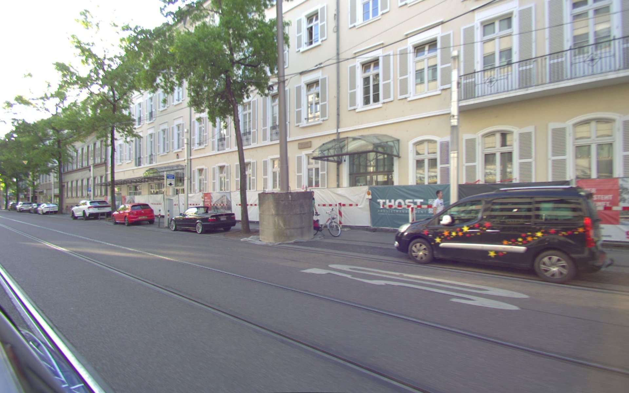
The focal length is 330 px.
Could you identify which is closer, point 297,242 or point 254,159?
point 297,242

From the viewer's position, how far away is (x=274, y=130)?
2028 centimetres

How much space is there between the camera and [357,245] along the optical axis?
11389 mm

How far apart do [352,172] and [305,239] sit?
529cm

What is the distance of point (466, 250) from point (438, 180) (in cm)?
649

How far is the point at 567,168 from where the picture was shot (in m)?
10.5

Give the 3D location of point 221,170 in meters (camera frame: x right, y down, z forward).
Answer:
(-6.53, -1.78, 24.26)

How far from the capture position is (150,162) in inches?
1271

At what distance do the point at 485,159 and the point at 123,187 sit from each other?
3646cm

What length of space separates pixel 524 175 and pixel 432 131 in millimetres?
3707

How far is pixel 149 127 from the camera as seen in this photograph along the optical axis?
3201cm

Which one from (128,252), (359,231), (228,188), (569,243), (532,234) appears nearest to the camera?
(569,243)

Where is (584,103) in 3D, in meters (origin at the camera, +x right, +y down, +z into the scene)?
(8.59, -2.79, 10.20)

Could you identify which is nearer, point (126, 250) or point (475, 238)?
point (475, 238)

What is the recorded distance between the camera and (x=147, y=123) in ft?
106

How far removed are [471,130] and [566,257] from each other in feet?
24.3

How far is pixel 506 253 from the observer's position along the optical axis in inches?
265

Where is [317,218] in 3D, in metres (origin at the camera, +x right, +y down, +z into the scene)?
(0.34, 0.94, 13.72)

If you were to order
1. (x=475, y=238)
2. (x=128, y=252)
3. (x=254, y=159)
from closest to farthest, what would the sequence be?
(x=475, y=238) < (x=128, y=252) < (x=254, y=159)

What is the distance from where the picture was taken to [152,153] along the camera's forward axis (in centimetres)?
3200

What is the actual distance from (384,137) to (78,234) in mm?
15071

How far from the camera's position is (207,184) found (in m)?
24.9

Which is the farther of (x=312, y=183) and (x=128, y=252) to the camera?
(x=312, y=183)
